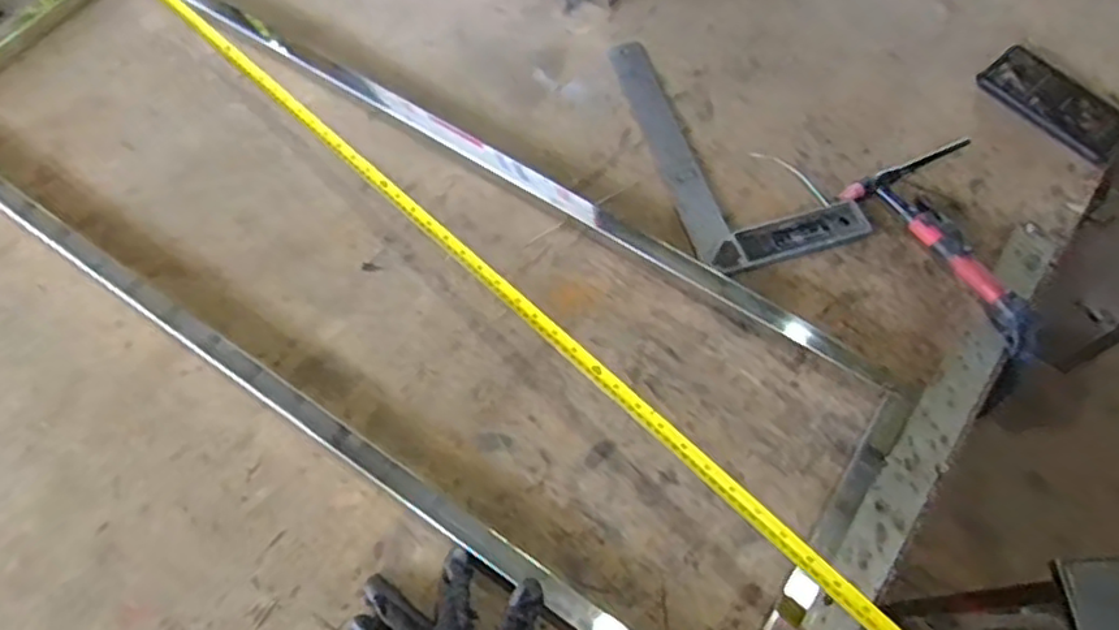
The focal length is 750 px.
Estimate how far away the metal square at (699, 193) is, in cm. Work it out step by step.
Endpoints: (611, 49), (866, 237)
Actual size: about 37.1 cm
Size in pixels = sqrt((866 - 611)^2 + (237 - 49)^2) = 317 px
Depth = focal length * actual size / size in pixels = 750 * 37.1 / 317 = 87.8 cm
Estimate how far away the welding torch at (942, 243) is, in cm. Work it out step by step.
Endpoints: (943, 145), (1018, 359)
Actual size: about 24.4 cm
Size in pixels = sqrt((1018 - 943)^2 + (359 - 145)^2) = 227 px
Depth = focal length * actual size / size in pixels = 750 * 24.4 / 227 = 80.6 cm
